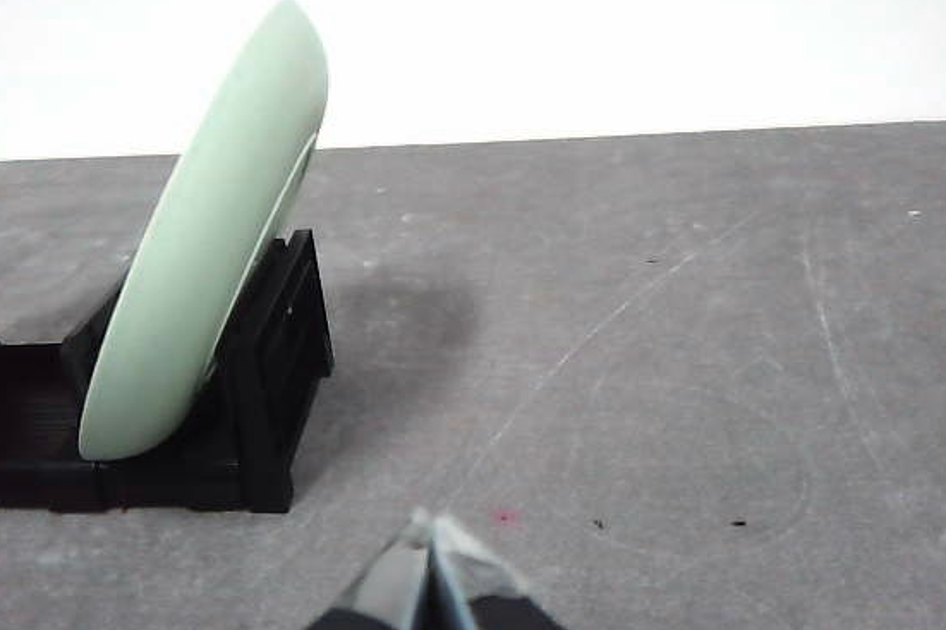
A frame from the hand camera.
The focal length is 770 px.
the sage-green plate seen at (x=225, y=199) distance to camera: 24 centimeters
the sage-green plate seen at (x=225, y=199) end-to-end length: 17 centimeters
